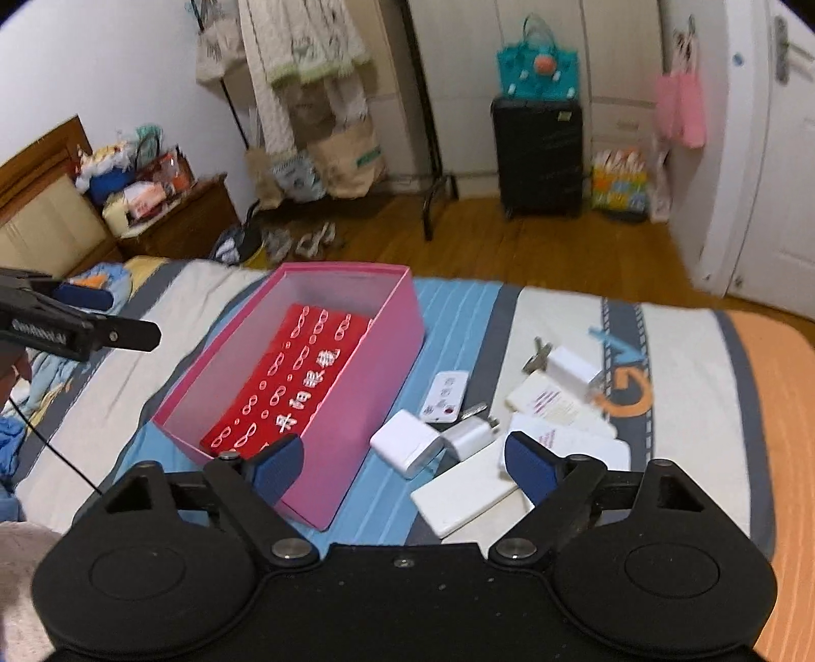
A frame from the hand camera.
I'm trying to figure out if the red printed case at (286, 387) or the pink box at (357, 387) is closer to the camera. Which?
the pink box
What's the straight distance from the square white charger at (407, 442) over to the flat white card at (466, 497) in centimetres? A rough figure will do. Spell it out.
eight centimetres
Which one is less deep in the scene, the bed at (678, 367) or the flat white card at (466, 497)?
the flat white card
how wide the smaller plug adapter at (471, 433) is in centimetres? A rough figure will do. Spell it out.
three centimetres
